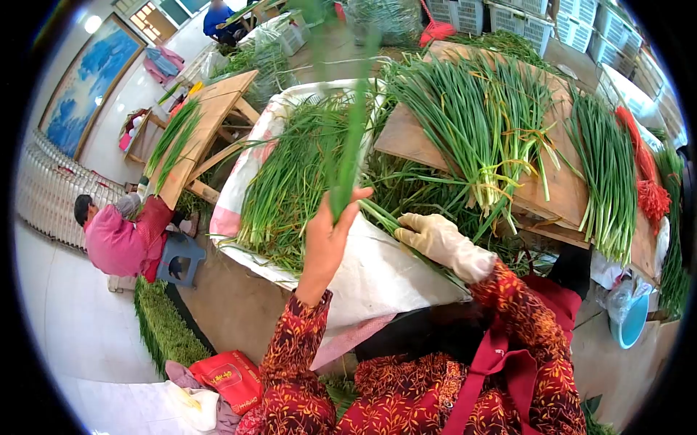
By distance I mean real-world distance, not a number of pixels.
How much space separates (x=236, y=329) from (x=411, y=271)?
3.274 ft

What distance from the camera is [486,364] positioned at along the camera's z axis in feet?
0.61

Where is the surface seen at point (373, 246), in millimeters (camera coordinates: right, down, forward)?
(30, 53, 386)

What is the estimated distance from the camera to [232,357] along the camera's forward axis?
74.9cm

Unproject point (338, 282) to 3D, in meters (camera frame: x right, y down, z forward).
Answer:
(-0.031, 0.115, 0.375)

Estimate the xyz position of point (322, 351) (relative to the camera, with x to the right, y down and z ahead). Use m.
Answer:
(-0.069, 0.272, 0.384)

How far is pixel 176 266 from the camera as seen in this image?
47.63 inches

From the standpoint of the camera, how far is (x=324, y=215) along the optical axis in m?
0.27

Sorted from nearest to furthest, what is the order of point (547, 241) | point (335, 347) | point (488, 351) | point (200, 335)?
point (488, 351)
point (335, 347)
point (547, 241)
point (200, 335)

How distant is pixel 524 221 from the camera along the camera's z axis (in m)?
0.37

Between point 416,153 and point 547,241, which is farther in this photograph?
point 547,241

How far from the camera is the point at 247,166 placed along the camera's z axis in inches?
28.52

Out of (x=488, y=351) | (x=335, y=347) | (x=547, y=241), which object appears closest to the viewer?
(x=488, y=351)

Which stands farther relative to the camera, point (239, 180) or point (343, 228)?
point (239, 180)

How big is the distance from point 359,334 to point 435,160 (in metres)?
0.34

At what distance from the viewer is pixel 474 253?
267 mm

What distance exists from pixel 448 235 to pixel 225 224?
2.263 feet

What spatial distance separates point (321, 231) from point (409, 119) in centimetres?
30.7

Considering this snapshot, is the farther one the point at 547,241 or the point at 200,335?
the point at 200,335

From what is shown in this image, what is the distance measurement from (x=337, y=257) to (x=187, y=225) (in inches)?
54.72

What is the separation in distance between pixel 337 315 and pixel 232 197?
1.848 feet

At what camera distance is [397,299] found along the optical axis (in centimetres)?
34.5

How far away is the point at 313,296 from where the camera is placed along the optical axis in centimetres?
26.9
